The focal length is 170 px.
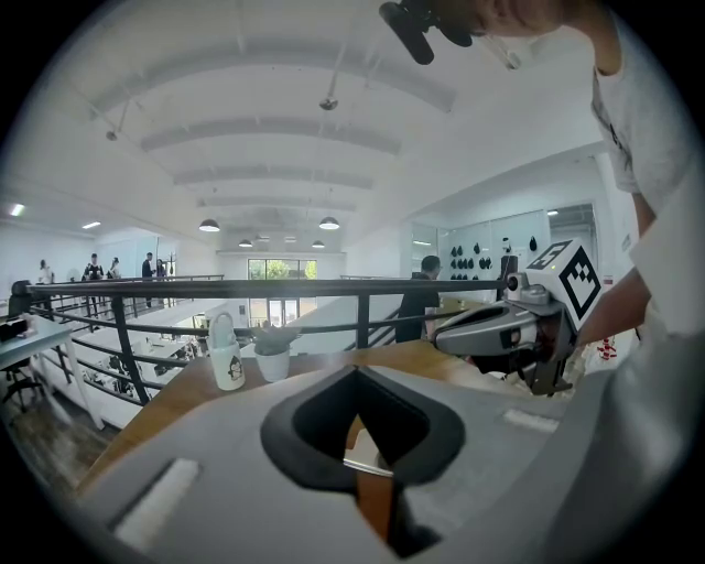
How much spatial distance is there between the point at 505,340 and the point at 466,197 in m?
2.807

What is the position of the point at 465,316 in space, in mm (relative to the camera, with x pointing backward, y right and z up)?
(-177, 135, -41)

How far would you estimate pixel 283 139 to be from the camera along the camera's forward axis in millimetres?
2400

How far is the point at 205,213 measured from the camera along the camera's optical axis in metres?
3.834

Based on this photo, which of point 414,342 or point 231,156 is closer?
point 414,342

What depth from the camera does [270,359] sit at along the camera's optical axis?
39.6 cm

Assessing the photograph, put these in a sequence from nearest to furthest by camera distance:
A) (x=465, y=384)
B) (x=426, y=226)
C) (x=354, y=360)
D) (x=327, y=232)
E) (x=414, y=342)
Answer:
(x=465, y=384) → (x=354, y=360) → (x=414, y=342) → (x=426, y=226) → (x=327, y=232)

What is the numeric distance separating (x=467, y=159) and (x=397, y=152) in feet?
5.690

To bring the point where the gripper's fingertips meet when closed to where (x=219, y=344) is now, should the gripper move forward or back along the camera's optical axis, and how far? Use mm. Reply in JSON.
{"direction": "forward", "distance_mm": 225}

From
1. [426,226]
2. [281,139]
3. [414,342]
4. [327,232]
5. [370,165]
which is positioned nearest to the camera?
[414,342]

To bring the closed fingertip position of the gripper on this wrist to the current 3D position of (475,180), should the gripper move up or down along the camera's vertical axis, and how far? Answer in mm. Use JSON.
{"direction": "up", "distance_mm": 1316}

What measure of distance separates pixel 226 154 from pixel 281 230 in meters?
2.985

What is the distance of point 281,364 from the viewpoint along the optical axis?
41.9cm

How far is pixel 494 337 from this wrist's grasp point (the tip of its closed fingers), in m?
0.120

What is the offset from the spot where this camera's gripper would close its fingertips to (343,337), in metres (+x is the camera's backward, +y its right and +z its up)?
(-0.819, -0.069, -0.263)

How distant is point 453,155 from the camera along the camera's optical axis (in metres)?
1.790

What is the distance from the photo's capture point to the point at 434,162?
213.9 centimetres

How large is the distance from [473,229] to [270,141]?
185.12 inches

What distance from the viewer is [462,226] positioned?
141.45 inches

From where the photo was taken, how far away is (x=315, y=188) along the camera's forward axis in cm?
390.4

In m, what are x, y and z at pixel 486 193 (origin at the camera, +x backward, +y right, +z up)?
(-1.836, 1.896, 1.284)

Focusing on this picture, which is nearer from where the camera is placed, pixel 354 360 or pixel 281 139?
pixel 354 360

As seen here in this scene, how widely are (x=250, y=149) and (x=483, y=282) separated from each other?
430.3 centimetres

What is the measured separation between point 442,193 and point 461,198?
312 millimetres

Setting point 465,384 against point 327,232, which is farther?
point 327,232

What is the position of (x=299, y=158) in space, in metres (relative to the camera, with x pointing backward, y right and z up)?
(-2.938, -1.156, 2.642)

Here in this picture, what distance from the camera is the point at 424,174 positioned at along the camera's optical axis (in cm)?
239.4
